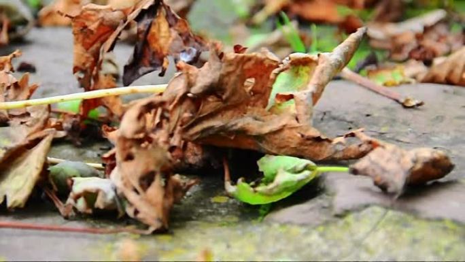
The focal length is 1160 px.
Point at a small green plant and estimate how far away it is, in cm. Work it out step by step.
Pixel: (290, 33)
Edges: (279, 13), (302, 52)
Span in pixels = sqrt((302 - 279)^2 + (52 - 13)^2) = 45 px
Physical span ≈ 2.5 cm
Distance from the camera = focal length * physical span / span in pixels = 1160 * 2.5 / 45 = 64.4 cm
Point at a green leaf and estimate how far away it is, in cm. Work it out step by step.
Pixel: (274, 179)
Edges: (233, 196), (315, 165)
Span in pixels = sqrt((315 - 233)^2 + (196 - 165)^2) = 88 px
Physical span ≈ 3.1 cm
Distance from the camera = focal length * physical span / span in pixels = 1160 * 3.1 / 88 = 40.9 cm
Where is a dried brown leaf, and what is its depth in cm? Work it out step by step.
Pixel: (249, 103)
Edges: (163, 94), (371, 139)
Span in pixels = sqrt((371 - 163)^2 + (139 - 94)^2) = 213 px
Physical span ≈ 8.0 cm
Distance from the camera = focal length * physical span / span in pixels = 1160 * 8.0 / 213 = 43.6 cm
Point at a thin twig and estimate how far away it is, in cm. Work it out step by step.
Pixel: (380, 89)
Edges: (341, 71), (422, 105)
Span in pixels = sqrt((422 - 341)^2 + (105 - 71)^2) = 88 px
Physical span ≈ 4.3 cm
Distance from the camera = focal length * physical span / span in pixels = 1160 * 4.3 / 88 = 56.7 cm
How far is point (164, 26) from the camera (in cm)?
49.7
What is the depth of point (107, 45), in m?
0.488
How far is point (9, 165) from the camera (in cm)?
42.7
